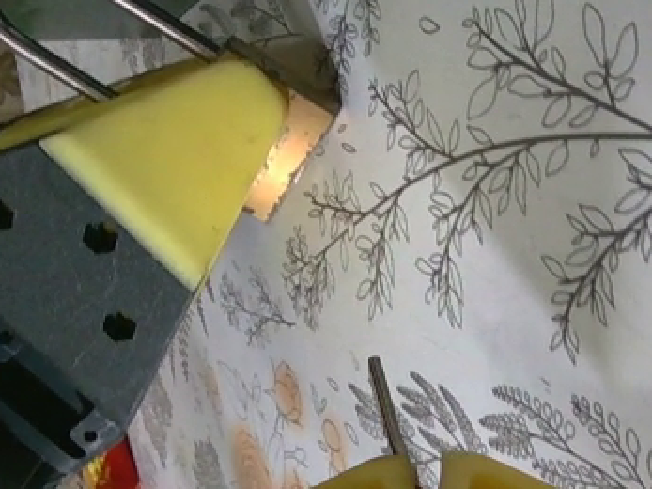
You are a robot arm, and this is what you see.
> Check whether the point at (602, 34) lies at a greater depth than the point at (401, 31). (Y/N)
N
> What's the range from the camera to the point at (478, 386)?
approx. 123 mm
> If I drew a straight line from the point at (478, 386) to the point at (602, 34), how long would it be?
approx. 62 mm
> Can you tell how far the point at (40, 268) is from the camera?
approx. 135 mm
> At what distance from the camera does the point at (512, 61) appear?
approx. 101 mm
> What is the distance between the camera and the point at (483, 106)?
approx. 109 mm
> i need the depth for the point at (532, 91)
approx. 99 mm
